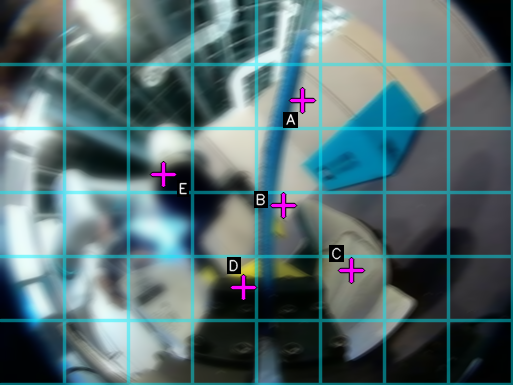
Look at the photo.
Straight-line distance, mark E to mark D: 15.6 cm.
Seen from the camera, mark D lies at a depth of 7.1 cm.
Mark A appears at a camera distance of 174.0 cm.
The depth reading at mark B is 159.9 cm.
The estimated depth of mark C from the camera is 8.7 cm.
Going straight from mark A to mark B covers 124.4 cm.
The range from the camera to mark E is 17.3 cm.
